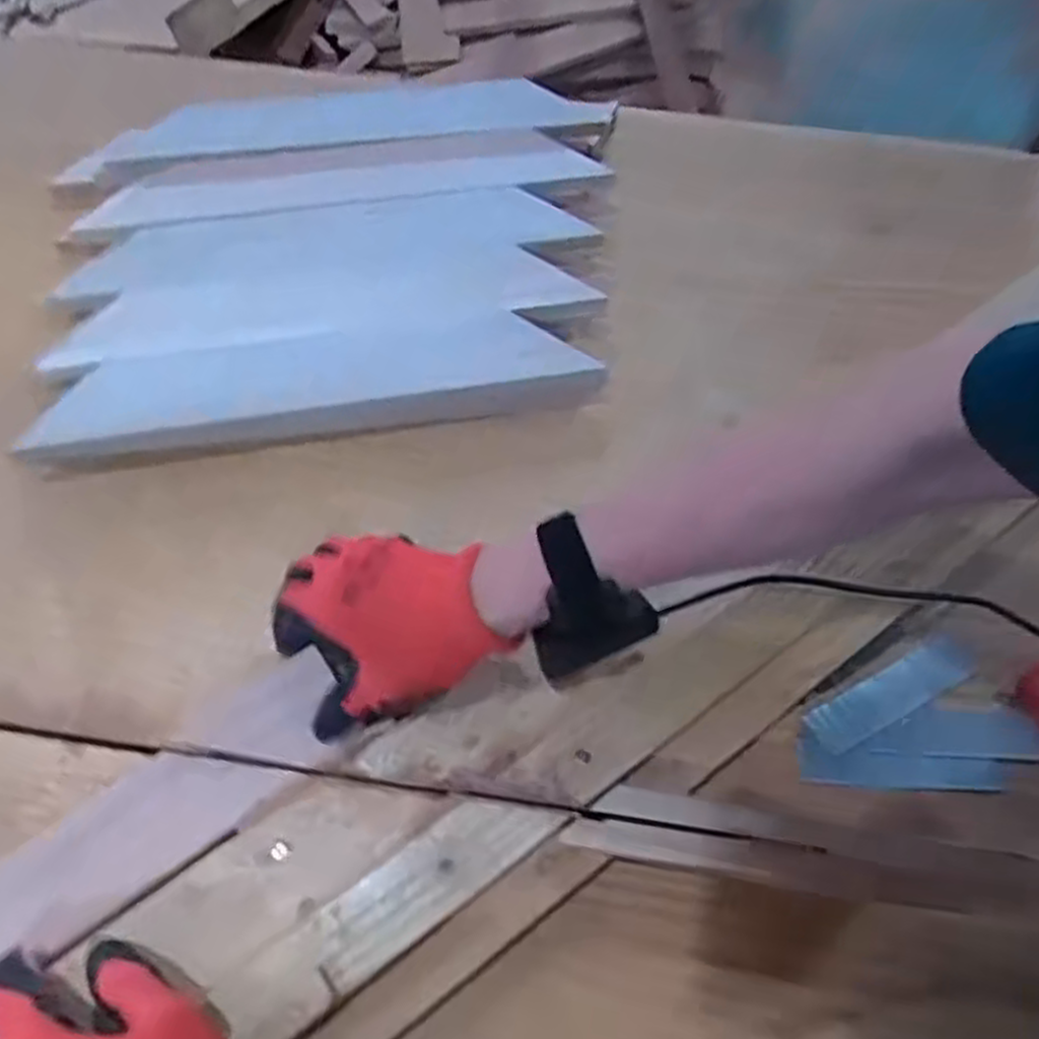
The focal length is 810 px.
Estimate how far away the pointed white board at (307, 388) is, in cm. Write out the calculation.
Edges: (18, 440), (602, 365)
Physical size ≈ 40.2 cm
Size in pixels = √((602 - 18)² + (440 - 365)²) = 589 px
Distance from the camera = focal length × physical size / size in pixels = 810 × 40.2 / 589 = 55.3 cm
